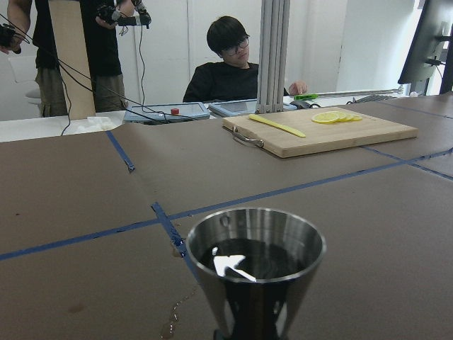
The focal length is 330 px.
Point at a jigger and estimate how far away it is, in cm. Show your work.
Location: (257, 304)
Edge pixels: (196, 273), (313, 273)
Size in pixels = 313 − 196 = 117 px
Physical size ≈ 6.4 cm
Distance = focal length × physical size ÷ size in pixels = 330 × 6.4 ÷ 117 = 18.1 cm
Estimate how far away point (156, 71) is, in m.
2.566
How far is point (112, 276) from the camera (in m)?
0.277
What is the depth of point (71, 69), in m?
1.151
